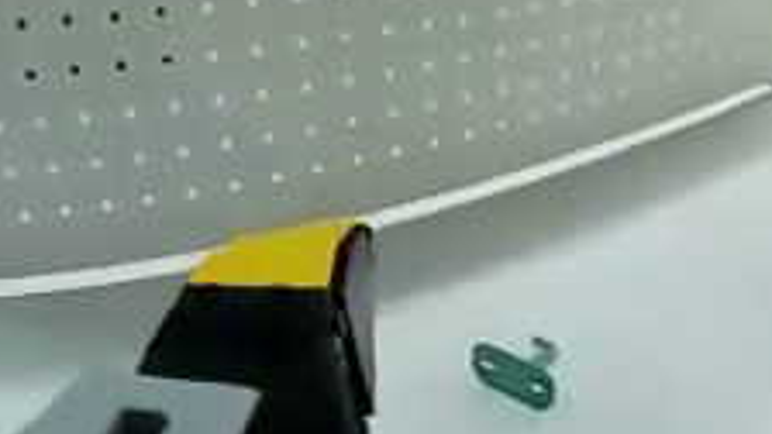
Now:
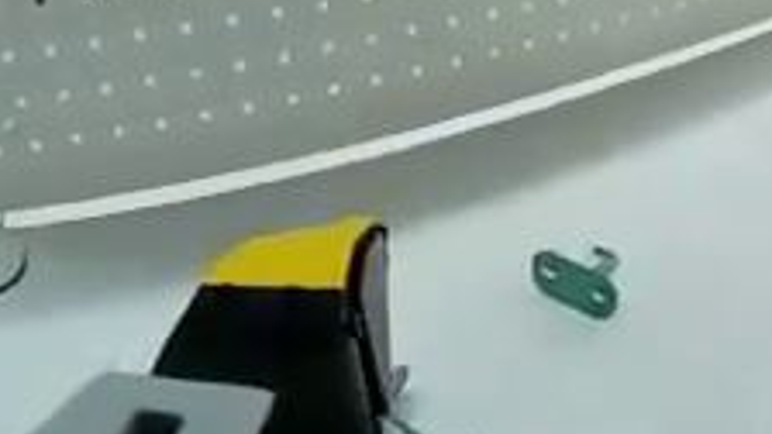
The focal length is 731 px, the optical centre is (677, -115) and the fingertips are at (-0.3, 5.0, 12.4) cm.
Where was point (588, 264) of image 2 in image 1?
[526, 356]
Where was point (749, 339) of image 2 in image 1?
[691, 428]
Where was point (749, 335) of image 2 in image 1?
[691, 425]
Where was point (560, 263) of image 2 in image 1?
[498, 355]
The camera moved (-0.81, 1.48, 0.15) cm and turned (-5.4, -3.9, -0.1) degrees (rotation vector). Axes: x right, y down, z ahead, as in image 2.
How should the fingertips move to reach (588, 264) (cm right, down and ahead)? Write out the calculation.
Same point in image 1: (526, 356)
Lens distortion: too large to triangulate
Estimated depth ≈ 31.9 cm
Right of the camera ≈ -4.3 cm
Down from the camera ≈ 18.4 cm
Offset = (right, down, depth) − fingertips = (-4.3, 18.4, 31.9) − (-0.3, 5.0, 12.4) = (-4.0, 13.4, 19.5) cm
Between the fingers? no
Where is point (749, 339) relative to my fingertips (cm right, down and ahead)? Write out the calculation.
Same point in image 1: (691, 428)
Lens distortion: too large to triangulate
Estimated depth ≈ 27.4 cm
Right of the camera ≈ 3.2 cm
Down from the camera ≈ 19.8 cm
Offset = (right, down, depth) − fingertips = (3.2, 19.8, 27.4) − (-0.3, 5.0, 12.4) = (3.5, 14.8, 15.0) cm
Between the fingers? no
